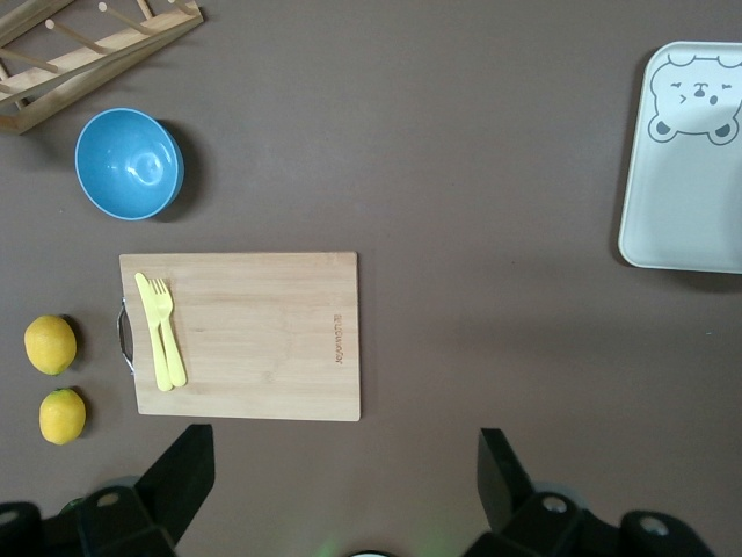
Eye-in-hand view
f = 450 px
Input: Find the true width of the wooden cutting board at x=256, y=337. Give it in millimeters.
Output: ~327 millimeters
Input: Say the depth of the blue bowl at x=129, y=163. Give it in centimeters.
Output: ~58 centimeters
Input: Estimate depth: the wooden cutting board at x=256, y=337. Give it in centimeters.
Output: ~62 centimeters
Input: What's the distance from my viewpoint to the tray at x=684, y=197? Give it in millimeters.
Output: ~554 millimeters
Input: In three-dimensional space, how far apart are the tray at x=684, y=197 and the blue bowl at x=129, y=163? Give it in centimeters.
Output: ~71 centimeters
